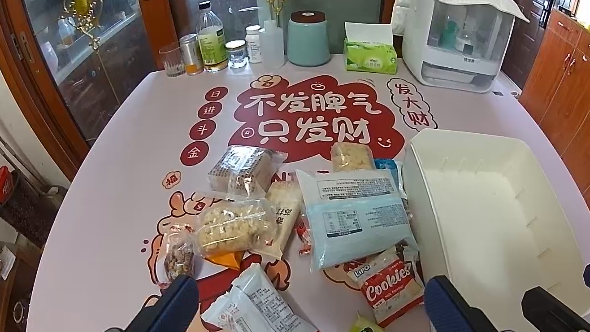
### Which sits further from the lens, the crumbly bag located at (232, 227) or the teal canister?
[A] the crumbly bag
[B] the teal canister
[B] the teal canister

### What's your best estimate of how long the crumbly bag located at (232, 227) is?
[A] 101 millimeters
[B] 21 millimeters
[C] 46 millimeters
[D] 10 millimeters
[A] 101 millimeters

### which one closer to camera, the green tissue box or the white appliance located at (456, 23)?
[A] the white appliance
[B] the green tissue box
[A] the white appliance

